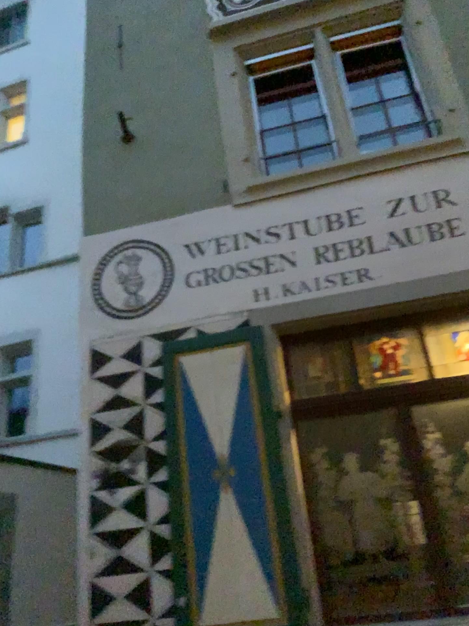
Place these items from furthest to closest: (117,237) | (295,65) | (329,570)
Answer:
(295,65)
(117,237)
(329,570)

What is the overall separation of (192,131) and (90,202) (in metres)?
1.10

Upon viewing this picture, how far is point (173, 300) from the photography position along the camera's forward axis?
13.2 ft

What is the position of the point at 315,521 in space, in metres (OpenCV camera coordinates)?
(0.52, 1.34, 3.41)

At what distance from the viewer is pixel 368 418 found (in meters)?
3.57

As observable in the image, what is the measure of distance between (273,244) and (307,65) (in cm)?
185

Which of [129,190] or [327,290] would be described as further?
[129,190]

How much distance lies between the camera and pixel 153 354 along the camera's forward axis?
3.88 m

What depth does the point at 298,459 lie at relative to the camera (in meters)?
3.40

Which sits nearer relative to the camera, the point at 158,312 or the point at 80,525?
the point at 80,525

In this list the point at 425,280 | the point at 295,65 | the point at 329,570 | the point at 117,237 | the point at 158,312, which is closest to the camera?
the point at 329,570

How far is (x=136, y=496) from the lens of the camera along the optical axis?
11.6 feet

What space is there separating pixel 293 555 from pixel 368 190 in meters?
2.58

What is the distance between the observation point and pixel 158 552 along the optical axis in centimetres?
338

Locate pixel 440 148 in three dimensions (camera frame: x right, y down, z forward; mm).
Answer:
(1538, -1228, 3920)

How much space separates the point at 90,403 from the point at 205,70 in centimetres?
315

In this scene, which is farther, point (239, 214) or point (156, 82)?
point (156, 82)

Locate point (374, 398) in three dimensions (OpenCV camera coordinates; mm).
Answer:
(952, 583, 3596)

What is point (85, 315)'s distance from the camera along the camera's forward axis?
4.17 metres

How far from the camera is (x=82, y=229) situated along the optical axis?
14.9 feet

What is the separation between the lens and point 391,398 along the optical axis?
3565mm

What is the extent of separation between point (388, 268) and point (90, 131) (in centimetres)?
307

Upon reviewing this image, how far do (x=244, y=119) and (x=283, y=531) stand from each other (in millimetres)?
3299
